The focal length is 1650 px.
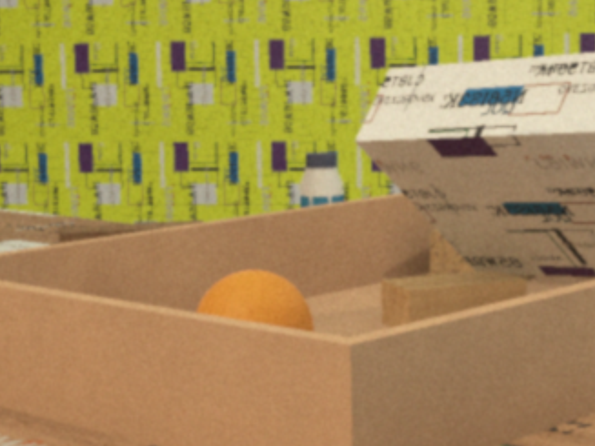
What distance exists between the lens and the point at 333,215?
1356 millimetres

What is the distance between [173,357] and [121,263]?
0.32m

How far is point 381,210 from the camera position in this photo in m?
1.40

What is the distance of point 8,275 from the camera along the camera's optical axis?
3.681 ft

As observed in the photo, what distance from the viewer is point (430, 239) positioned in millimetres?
1399

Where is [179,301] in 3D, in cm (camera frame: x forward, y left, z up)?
(123.8, 8.9, -5.9)

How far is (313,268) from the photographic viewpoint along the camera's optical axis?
4.407ft

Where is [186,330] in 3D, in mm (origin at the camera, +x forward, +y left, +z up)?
(877, 59, -57)

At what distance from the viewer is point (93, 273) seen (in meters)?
1.18

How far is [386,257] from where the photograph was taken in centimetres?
140.8

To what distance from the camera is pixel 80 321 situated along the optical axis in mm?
939

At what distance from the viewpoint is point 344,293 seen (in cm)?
135.4

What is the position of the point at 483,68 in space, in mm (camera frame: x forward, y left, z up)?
(1126, -126, 105)
